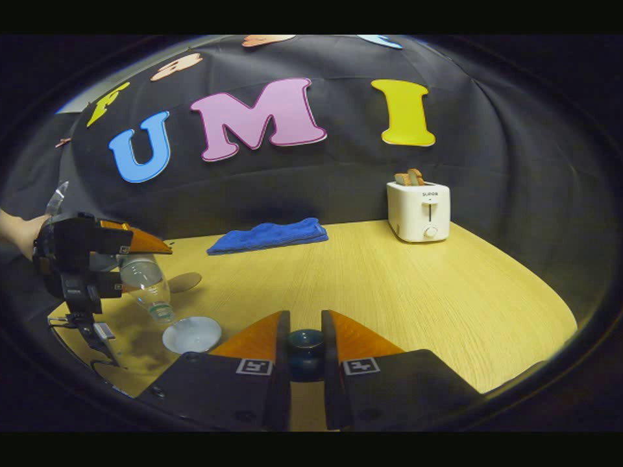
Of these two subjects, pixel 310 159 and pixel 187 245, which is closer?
pixel 310 159

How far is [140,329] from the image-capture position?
24.8cm

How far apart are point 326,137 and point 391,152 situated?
7.76 inches

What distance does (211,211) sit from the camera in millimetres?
649

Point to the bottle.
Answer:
(147, 285)

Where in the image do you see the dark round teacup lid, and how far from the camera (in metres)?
(305, 342), 0.099 metres

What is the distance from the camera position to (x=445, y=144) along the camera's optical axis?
19.54 inches

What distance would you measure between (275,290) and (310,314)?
10.2 cm

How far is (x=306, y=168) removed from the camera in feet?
1.90

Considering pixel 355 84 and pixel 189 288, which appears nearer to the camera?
pixel 189 288

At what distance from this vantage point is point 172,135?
502mm

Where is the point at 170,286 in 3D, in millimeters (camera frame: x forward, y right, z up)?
(403, -342, -144)

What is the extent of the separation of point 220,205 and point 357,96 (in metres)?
0.58

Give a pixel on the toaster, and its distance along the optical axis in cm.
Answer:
(419, 211), 42.5 cm

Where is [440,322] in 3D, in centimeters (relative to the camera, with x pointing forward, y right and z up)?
(21.9, 17.9, -13.5)

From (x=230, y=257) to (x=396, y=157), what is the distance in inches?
22.87

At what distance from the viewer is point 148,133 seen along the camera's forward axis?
481mm

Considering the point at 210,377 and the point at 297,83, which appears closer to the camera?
the point at 210,377

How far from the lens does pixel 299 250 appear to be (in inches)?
21.07

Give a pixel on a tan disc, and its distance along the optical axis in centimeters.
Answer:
(185, 282), 41.6 centimeters

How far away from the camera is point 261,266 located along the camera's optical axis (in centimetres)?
46.9

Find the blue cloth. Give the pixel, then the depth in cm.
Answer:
(269, 234), 61.5 cm
